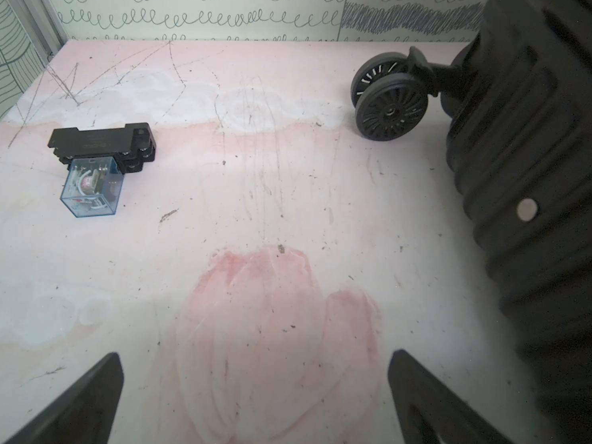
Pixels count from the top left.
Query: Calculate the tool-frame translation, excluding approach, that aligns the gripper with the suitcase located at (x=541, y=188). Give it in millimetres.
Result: right 126; up 44
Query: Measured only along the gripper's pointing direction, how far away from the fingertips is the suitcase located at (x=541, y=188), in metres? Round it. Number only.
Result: 0.05
